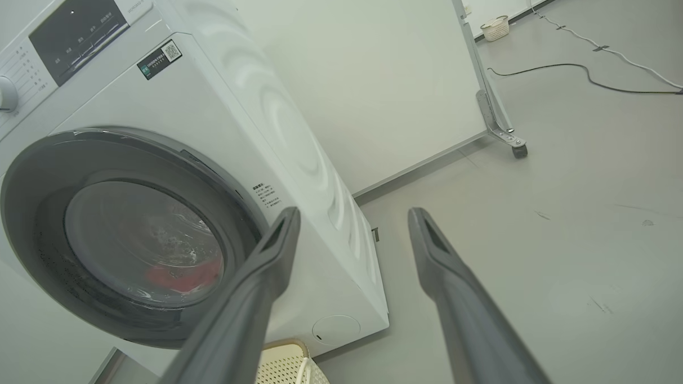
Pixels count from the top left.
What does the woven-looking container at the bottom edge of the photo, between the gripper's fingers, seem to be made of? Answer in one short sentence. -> It seems to be made of plastic.
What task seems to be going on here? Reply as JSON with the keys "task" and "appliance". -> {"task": "doing laundry", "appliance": "washing machine"}
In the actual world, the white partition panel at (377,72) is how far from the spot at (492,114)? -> 42.2 cm
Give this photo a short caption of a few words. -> Robot gripper facing a washing machine
